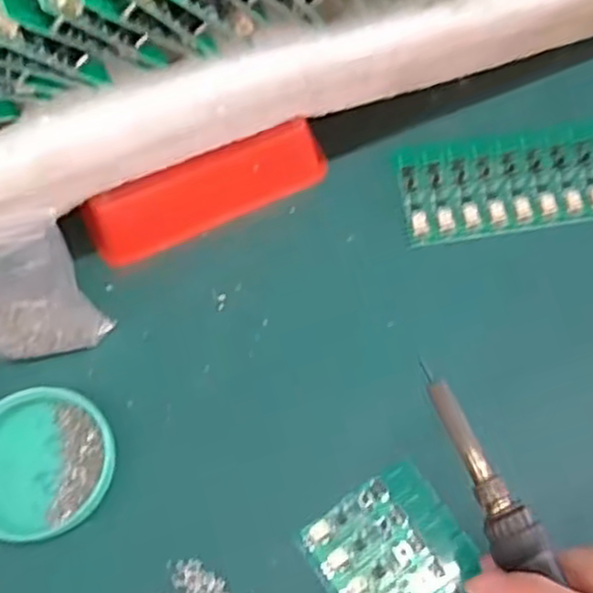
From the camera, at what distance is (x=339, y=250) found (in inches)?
14.80

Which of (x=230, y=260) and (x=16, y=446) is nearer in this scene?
(x=16, y=446)

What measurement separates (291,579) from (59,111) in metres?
0.221

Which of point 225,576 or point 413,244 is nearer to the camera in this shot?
point 225,576

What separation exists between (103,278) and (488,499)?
8.89 inches

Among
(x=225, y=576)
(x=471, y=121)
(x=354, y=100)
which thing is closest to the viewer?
(x=225, y=576)

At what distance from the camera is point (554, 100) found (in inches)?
15.93

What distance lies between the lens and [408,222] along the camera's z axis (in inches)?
14.88

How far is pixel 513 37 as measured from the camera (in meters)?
0.363

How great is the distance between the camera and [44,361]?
36.0 cm

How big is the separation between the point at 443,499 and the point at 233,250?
167 mm

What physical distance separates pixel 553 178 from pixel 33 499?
12.14 inches

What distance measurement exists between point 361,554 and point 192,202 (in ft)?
0.621

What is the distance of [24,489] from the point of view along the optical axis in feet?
1.093

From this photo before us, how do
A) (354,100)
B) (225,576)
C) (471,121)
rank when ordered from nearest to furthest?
(225,576)
(354,100)
(471,121)

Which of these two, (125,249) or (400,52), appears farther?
(125,249)

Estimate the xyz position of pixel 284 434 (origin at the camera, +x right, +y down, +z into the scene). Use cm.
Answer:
(-0.5, 6.6, 33.8)

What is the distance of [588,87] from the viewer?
0.408 m

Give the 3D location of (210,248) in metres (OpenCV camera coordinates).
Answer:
(-0.045, -0.025, 0.385)

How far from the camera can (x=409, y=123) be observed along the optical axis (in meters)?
0.405

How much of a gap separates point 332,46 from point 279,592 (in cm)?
24.2

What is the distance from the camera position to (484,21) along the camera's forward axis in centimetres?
34.0

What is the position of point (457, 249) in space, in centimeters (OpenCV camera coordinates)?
(8.7, -2.5, 37.3)
